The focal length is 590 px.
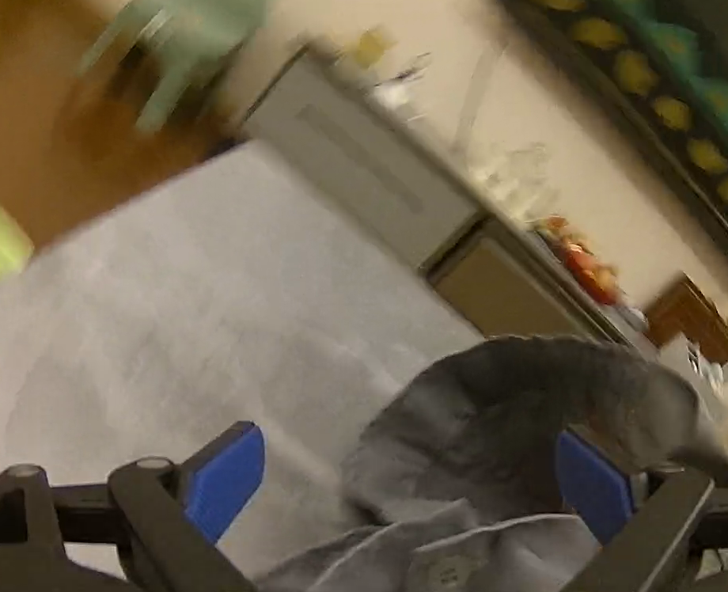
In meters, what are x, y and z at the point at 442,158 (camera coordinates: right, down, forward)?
(0.204, -0.361, 1.529)

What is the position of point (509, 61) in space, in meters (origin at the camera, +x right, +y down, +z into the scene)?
(0.428, -0.707, 1.655)

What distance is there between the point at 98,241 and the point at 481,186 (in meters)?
1.369

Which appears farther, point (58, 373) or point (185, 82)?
point (185, 82)

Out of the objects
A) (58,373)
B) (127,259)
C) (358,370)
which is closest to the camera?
(58,373)

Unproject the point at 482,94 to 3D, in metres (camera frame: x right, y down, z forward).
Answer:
(0.349, -0.608, 1.700)

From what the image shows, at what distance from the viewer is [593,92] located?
157.3 cm

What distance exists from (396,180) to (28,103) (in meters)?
0.944

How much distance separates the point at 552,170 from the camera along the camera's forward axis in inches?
68.88

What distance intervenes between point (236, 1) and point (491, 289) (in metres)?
1.118

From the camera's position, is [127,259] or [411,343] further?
[411,343]

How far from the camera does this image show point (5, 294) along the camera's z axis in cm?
23.5

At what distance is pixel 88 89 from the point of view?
1440 millimetres

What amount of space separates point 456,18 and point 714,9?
31.43 inches

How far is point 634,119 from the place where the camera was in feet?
5.176

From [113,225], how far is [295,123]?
1.224m

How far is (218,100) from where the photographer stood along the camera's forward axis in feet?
5.908

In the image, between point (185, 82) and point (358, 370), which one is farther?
point (185, 82)

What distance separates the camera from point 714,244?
175.7 cm

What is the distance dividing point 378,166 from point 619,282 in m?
0.922

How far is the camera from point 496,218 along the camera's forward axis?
1.511 meters

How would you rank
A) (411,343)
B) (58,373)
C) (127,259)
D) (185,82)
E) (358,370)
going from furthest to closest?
(185,82) → (411,343) → (358,370) → (127,259) → (58,373)

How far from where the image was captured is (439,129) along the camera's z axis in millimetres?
1751
